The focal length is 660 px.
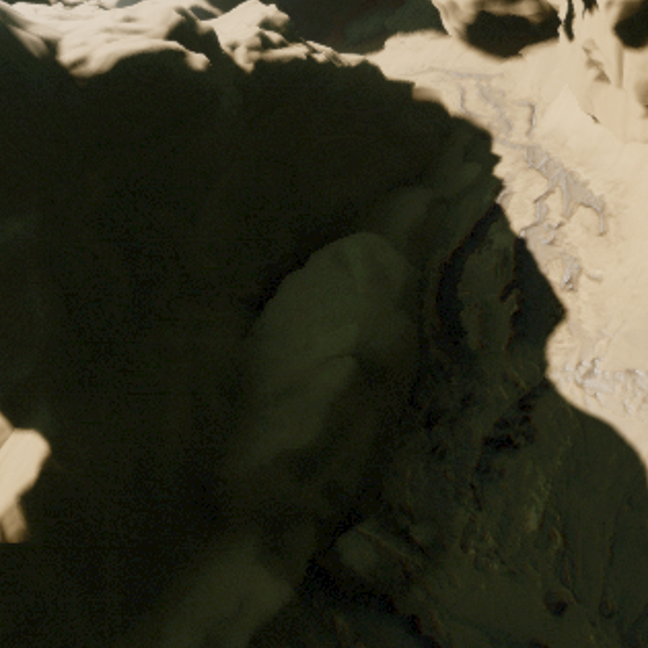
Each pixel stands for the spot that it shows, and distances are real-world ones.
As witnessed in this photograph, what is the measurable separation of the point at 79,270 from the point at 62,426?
2962 mm

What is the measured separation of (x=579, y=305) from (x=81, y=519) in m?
10.3

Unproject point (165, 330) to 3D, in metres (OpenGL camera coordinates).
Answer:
(-3.37, -0.10, -13.60)

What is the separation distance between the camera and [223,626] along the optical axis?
11598 millimetres

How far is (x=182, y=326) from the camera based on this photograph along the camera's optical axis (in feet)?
45.8

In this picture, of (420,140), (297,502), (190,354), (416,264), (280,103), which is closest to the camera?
(297,502)

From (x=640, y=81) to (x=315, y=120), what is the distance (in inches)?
297

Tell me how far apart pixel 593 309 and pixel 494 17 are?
1393 centimetres

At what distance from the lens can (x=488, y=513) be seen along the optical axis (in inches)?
476

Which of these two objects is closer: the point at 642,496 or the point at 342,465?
the point at 642,496

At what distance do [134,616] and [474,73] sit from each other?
21429mm

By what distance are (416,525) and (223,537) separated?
11.6 feet

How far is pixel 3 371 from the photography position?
10627mm

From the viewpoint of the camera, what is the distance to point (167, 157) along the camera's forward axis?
1268 cm

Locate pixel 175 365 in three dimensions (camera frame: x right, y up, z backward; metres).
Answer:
(-3.03, -0.79, -13.14)

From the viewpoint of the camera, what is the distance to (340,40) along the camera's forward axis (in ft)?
117

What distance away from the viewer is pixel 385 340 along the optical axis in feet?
45.3

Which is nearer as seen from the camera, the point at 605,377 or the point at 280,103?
the point at 605,377

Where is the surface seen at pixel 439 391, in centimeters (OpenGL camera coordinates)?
(218, -127, -1414)

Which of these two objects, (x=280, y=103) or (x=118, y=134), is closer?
(x=118, y=134)

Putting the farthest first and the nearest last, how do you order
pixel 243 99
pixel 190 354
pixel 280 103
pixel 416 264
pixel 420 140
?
pixel 420 140
pixel 416 264
pixel 280 103
pixel 243 99
pixel 190 354

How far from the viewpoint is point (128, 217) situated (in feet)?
41.2

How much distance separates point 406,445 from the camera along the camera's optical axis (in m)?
13.7
